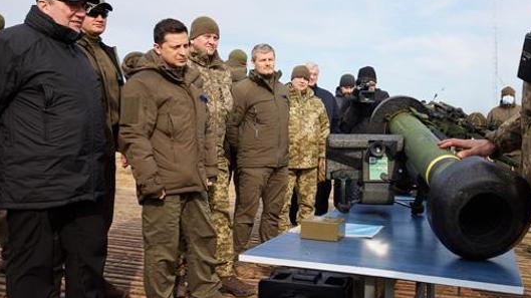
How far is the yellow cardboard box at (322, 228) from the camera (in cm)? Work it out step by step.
Edges: (299, 228), (345, 230)
Real size ≈ 25.5 cm
Size in pixels = √((345 − 299)² + (230 − 228)²) = 46 px
Focal length ≈ 530 px
Distance = focal length × real size ÷ size in pixels = 530 × 25.5 ÷ 46 = 293.8 cm
